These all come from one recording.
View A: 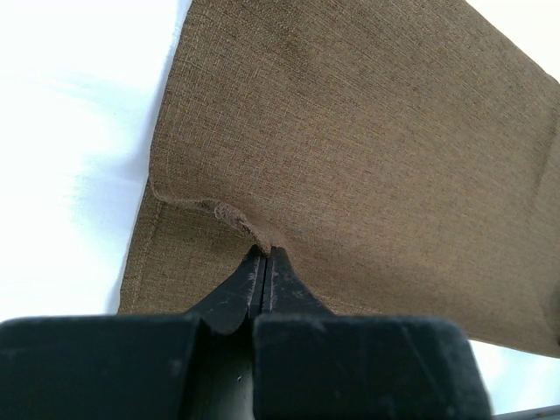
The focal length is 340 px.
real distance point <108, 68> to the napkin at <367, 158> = 16.4 cm
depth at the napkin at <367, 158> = 23.8 cm
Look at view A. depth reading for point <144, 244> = 18.7 cm
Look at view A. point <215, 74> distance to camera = 17.5 cm
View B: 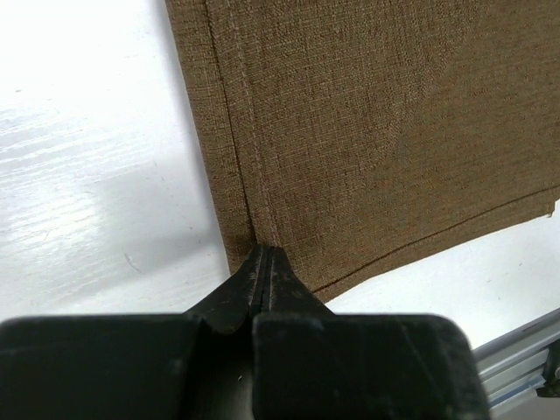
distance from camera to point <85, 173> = 13.1 cm
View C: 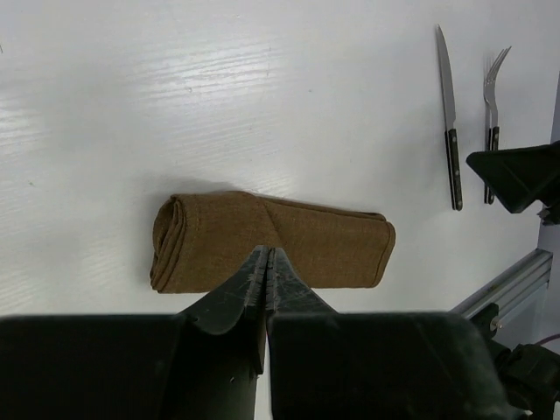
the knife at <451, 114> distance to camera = 41.4 cm
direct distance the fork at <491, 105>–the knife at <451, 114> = 8.9 cm
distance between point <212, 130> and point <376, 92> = 17.9 cm
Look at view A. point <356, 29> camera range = 19.4 cm
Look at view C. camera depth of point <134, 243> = 25.6 cm
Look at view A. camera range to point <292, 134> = 21.0 cm
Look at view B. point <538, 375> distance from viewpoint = 35.6 cm
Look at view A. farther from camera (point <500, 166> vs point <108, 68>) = Point <500, 166>
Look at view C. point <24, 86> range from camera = 20.0 cm
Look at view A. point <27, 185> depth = 15.1 cm
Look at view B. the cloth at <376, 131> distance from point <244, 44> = 7.3 cm
